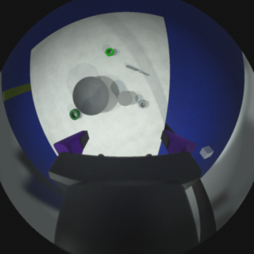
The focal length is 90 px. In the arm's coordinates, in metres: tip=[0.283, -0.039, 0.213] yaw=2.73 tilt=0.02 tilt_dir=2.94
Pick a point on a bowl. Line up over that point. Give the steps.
Bowl: pixel (90, 95)
Going straight down, the gripper lands at: (123, 99)
Error right in the image: about -0.139 m
Error up in the image: about 0.014 m
Image right, in the arm's axes = (cos(yaw), sin(yaw)) = (cos(2.73), sin(2.73)) = (-0.916, 0.400)
Image up, in the arm's axes = (-sin(yaw), cos(yaw)) = (-0.400, -0.916)
Move = error right * image right + error up * image up = -0.139 * (-0.916, 0.400) + 0.014 * (-0.400, -0.916) = (0.122, -0.068) m
New position = tip + move = (0.283, -0.039) + (0.122, -0.068) = (0.405, -0.107) m
Distance to move = sqrt(0.122^2 + (-0.068)^2) = 0.140 m
Lined up already (within 0.02 m)? 0.140 >= 0.02, so no
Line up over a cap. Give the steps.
Cap: pixel (125, 98)
Going straight down, the gripper lands at: (123, 99)
Error right in the image: about 0.005 m
Error up in the image: about 0.001 m
Image right, in the arm's axes = (cos(yaw), sin(yaw)) = (cos(2.73), sin(2.73)) = (-0.916, 0.400)
Image up, in the arm's axes = (-sin(yaw), cos(yaw)) = (-0.400, -0.916)
Move = error right * image right + error up * image up = 0.005 * (-0.916, 0.400) + 0.001 * (-0.400, -0.916) = (-0.005, 0.001) m
New position = tip + move = (0.283, -0.039) + (-0.005, 0.001) = (0.278, -0.038) m
Distance to move = sqrt((-0.005)^2 + 0.001^2) = 0.005 m
Lined up already (within 0.02 m)? 0.005 < 0.02, so yes
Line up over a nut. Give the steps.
Nut: pixel (143, 106)
Going straight down, the gripper lands at: (123, 99)
Error right in the image: about 0.084 m
Error up in the image: about -0.034 m
Image right, in the arm's axes = (cos(yaw), sin(yaw)) = (cos(2.73), sin(2.73)) = (-0.916, 0.400)
Image up, in the arm's axes = (-sin(yaw), cos(yaw)) = (-0.400, -0.916)
Move = error right * image right + error up * image up = 0.084 * (-0.916, 0.400) + (-0.034) * (-0.400, -0.916) = (-0.063, 0.065) m
New position = tip + move = (0.283, -0.039) + (-0.063, 0.065) = (0.220, 0.026) m
Distance to move = sqrt((-0.063)^2 + 0.065^2) = 0.091 m
Lined up already (within 0.02 m)? 0.091 >= 0.02, so no
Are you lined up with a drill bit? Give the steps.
Drill bit: pixel (135, 69)
Going straight down, the gripper lands at: (123, 99)
Error right in the image: about 0.044 m
Error up in the image: about 0.119 m
Image right, in the arm's axes = (cos(yaw), sin(yaw)) = (cos(2.73), sin(2.73)) = (-0.916, 0.400)
Image up, in the arm's axes = (-sin(yaw), cos(yaw)) = (-0.400, -0.916)
Move = error right * image right + error up * image up = 0.044 * (-0.916, 0.400) + 0.119 * (-0.400, -0.916) = (-0.088, -0.091) m
New position = tip + move = (0.283, -0.039) + (-0.088, -0.091) = (0.195, -0.130) m
Distance to move = sqrt((-0.088)^2 + (-0.091)^2) = 0.127 m
Lined up (within 0.02 m)? 0.127 >= 0.02, so no
